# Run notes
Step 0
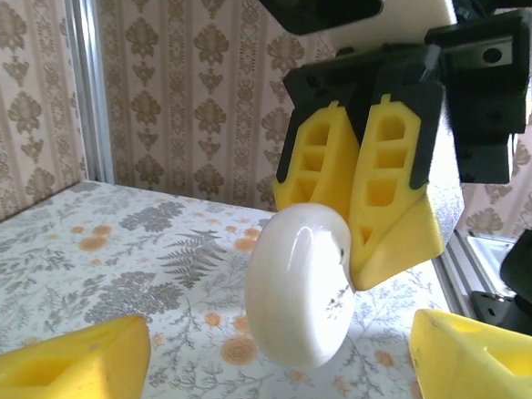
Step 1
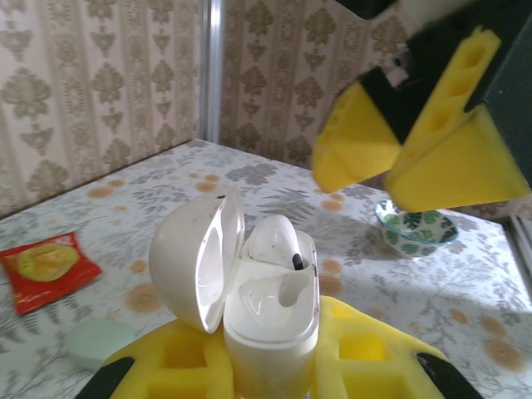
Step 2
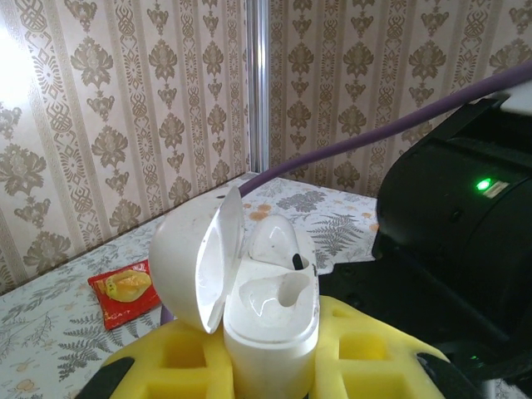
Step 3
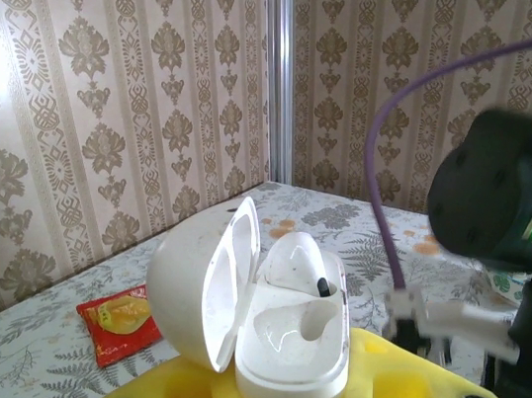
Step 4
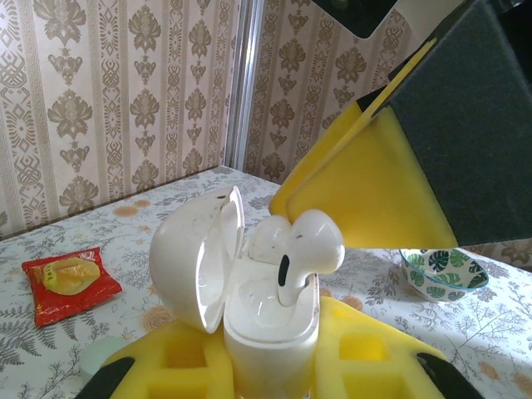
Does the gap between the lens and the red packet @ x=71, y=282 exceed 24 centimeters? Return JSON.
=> {"value": true}
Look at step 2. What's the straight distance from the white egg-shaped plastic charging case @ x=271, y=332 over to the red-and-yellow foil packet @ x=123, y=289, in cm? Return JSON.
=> {"value_cm": 42.6}
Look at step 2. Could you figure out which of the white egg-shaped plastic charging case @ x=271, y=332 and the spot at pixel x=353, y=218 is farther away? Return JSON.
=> {"value": "spot at pixel x=353, y=218"}
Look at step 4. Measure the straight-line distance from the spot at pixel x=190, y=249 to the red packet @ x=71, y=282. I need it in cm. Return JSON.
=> {"value_cm": 37.8}
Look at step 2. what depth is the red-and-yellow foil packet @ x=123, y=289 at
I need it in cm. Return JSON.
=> {"value_cm": 43.0}
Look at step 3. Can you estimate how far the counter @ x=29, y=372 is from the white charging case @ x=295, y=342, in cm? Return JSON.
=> {"value_cm": 42.6}
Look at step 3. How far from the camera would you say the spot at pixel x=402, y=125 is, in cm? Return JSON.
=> {"value_cm": 74.7}
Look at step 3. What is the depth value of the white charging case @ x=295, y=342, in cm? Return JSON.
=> {"value_cm": 6.7}
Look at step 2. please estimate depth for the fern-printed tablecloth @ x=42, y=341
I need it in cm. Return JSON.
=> {"value_cm": 37.5}
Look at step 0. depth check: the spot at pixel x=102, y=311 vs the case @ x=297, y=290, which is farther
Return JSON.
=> {"value": "spot at pixel x=102, y=311"}
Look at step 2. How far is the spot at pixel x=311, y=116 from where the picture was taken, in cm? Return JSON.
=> {"value_cm": 81.9}
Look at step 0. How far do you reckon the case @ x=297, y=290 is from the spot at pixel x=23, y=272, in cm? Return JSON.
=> {"value_cm": 52.1}
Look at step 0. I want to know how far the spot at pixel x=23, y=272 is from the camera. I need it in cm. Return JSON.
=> {"value_cm": 48.0}
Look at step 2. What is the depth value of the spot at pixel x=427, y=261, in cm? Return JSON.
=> {"value_cm": 12.6}
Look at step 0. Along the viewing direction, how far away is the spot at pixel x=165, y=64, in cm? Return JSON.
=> {"value_cm": 69.6}
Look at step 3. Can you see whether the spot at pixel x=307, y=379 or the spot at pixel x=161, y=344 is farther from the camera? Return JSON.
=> {"value": "spot at pixel x=161, y=344"}
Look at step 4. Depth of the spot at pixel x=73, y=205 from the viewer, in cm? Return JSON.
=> {"value_cm": 53.7}
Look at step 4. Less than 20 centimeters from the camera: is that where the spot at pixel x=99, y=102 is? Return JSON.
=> {"value": false}
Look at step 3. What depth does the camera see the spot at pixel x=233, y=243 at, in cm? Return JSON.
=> {"value_cm": 7.9}
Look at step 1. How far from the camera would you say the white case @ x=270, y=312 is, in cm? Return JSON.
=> {"value_cm": 6.7}
